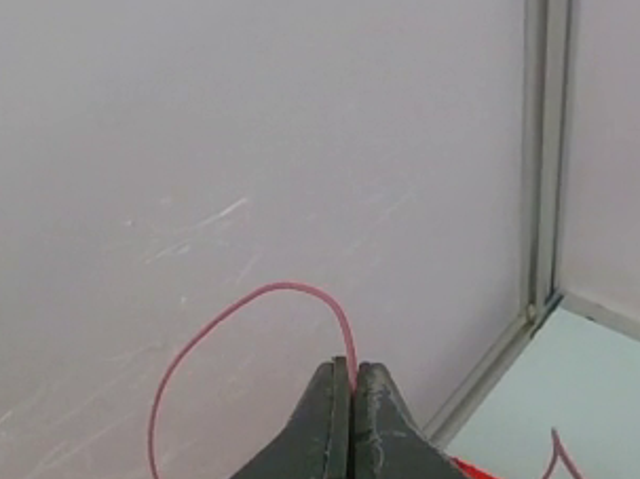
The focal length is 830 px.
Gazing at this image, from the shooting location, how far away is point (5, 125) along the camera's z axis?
342mm

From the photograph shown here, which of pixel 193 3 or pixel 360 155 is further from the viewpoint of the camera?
pixel 360 155

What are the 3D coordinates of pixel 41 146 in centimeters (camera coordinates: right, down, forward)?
(-11.8, -3.9, 35.8)

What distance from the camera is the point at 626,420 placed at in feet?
2.28

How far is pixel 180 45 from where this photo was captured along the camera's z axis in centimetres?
39.5

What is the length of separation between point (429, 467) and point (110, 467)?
40.5 cm

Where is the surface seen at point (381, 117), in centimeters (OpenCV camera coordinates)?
(4.0, -7.9, 53.9)

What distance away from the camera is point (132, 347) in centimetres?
44.1

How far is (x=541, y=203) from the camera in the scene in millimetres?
758

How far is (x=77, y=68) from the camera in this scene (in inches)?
14.07

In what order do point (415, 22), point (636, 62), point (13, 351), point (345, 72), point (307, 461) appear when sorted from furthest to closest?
point (636, 62) → point (415, 22) → point (345, 72) → point (13, 351) → point (307, 461)

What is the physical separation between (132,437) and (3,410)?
9.3 cm

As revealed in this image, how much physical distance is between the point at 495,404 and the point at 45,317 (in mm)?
457

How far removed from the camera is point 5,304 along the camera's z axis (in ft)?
1.22

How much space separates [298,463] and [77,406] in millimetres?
360

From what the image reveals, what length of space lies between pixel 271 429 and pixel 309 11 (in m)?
0.29

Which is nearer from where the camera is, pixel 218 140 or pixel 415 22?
pixel 218 140

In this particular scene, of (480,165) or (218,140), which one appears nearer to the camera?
(218,140)

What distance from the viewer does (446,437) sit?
0.73 meters

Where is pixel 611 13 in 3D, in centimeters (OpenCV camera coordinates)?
(22.0, -17.0, 61.7)

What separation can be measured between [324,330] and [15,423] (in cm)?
23.4

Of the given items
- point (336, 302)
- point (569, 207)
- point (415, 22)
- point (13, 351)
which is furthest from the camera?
point (569, 207)

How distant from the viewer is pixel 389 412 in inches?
4.38
